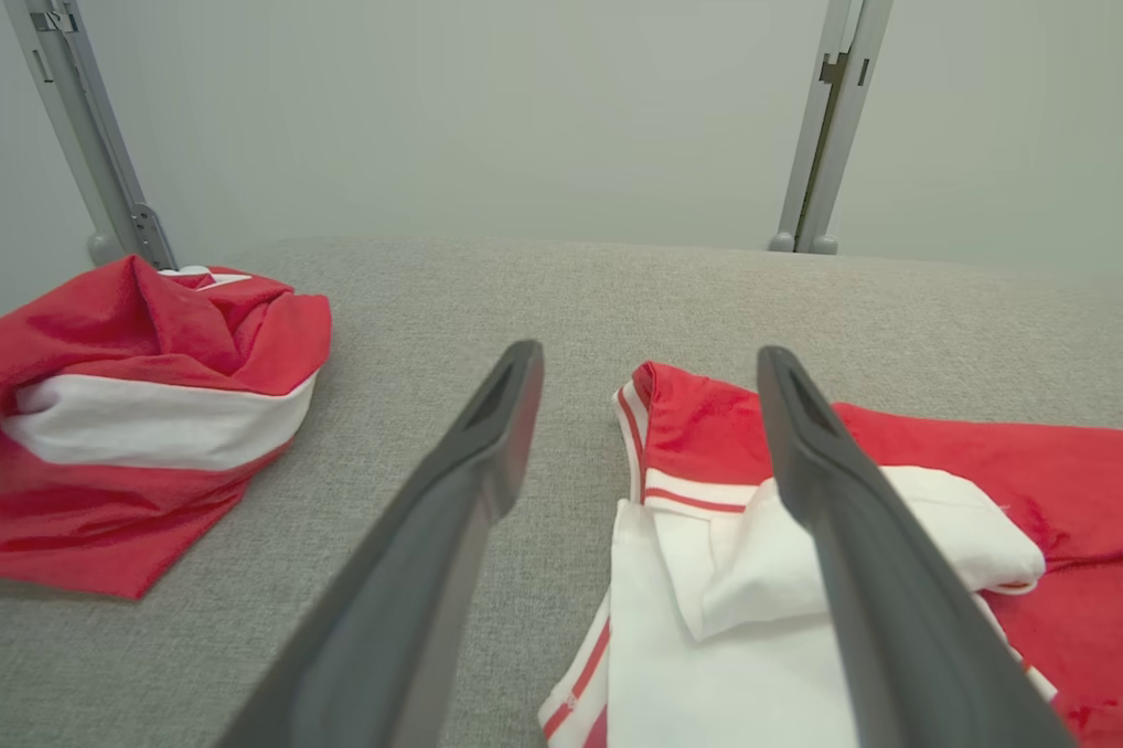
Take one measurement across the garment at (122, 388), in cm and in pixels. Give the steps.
Real size ≈ 12.3 cm
Edges: (92, 590), (142, 260)
Size in the image = √((142 - 92)² + (590 - 260)²) = 334 px
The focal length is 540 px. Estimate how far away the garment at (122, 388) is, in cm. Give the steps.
Depth = focal length · real size / size in the image = 540 · 12.3 / 334 = 19.9 cm
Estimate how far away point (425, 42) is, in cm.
69.8
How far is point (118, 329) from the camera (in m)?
0.201
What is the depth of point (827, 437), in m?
0.084
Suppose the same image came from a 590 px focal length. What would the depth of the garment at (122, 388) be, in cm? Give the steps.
Depth = focal length · real size / size in the image = 590 · 12.3 / 334 = 21.7 cm
